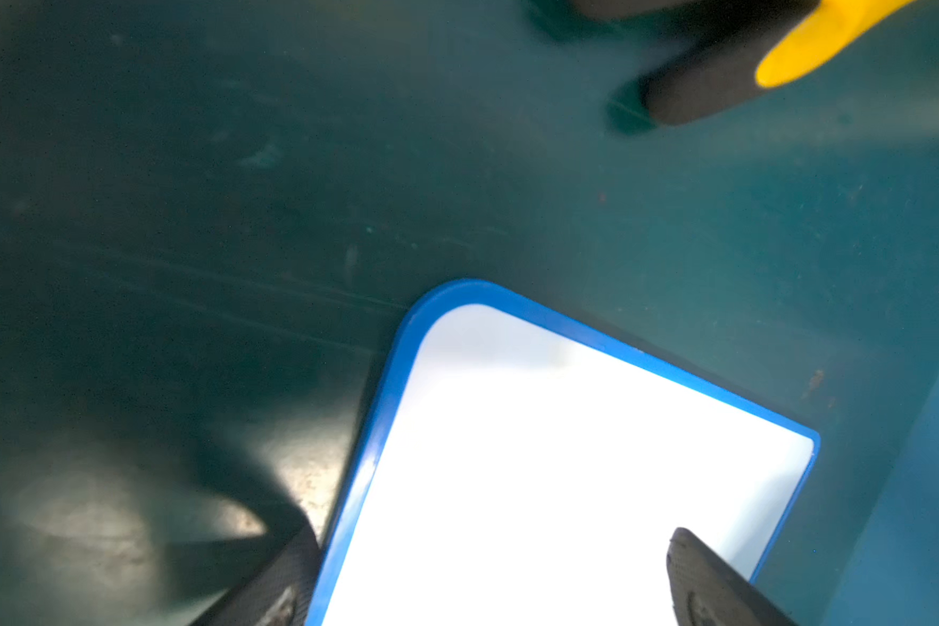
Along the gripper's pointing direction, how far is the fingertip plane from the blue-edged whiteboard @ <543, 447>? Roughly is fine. 3 centimeters.
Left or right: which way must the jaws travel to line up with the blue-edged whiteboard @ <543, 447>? Right.
